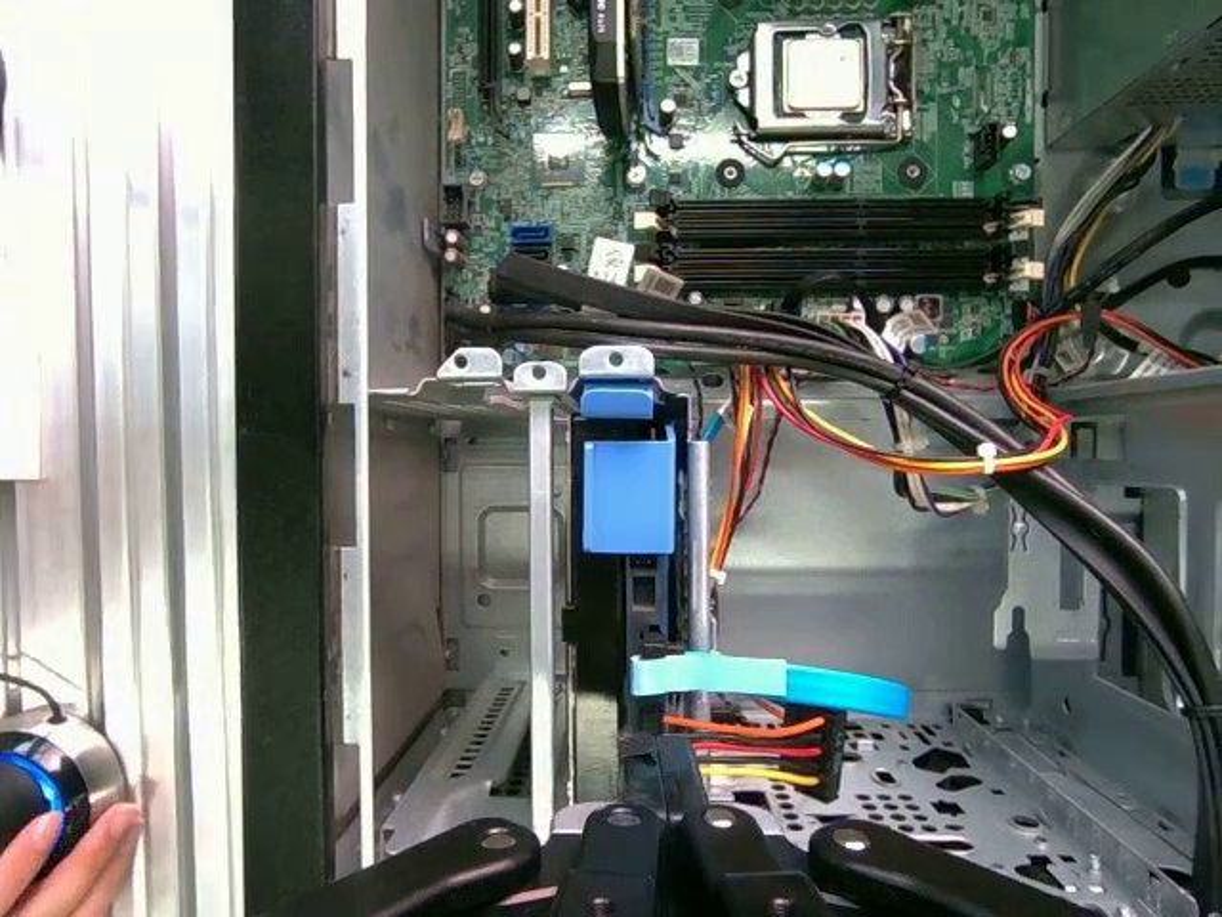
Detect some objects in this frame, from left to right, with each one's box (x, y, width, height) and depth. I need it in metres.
1. green motherboard: [443, 0, 594, 367], 0.316 m
2. black cable bundle: [449, 256, 773, 657], 0.211 m
3. light blue pull strap: [630, 653, 281, 65], 0.168 m
4. black ram module: [651, 245, 359, 51], 0.306 m
5. black ram module: [655, 199, 353, 47], 0.305 m
6. red and yellow wire: [664, 716, 163, 71], 0.177 m
7. red and yellow wire: [710, 367, 46, 206], 0.260 m
8. silver cpu processor: [729, 15, 186, 134], 0.306 m
9. red and yellow wire: [762, 369, 307, 107], 0.258 m
10. red and yellow wire: [1001, 311, 200, 119], 0.261 m
11. black cable bundle: [1048, 191, 174, 122], 0.293 m
12. black cable bundle: [1104, 256, 118, 53], 0.314 m

